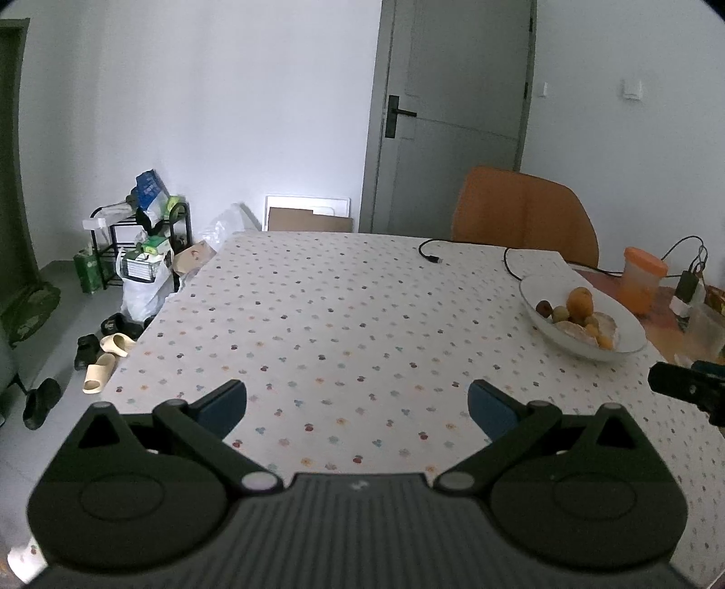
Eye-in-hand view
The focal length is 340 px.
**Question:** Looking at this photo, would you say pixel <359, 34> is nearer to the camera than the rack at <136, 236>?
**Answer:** Yes.

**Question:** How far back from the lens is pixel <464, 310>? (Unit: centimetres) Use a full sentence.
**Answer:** The distance from the camera to pixel <464, 310> is 41.8 centimetres.

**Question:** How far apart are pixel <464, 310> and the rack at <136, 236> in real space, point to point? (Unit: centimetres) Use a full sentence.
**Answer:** Going straight from pixel <464, 310> to the rack at <136, 236> covers 190.9 centimetres.

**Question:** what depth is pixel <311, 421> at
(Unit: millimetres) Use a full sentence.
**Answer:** The distance between the lens and pixel <311, 421> is 249 millimetres.

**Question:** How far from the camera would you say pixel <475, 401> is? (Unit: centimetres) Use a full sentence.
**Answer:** The distance between the lens and pixel <475, 401> is 12.7 centimetres.

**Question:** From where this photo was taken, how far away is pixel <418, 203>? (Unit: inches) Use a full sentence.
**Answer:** From the viewpoint of this photo, pixel <418, 203> is 69.4 inches away.

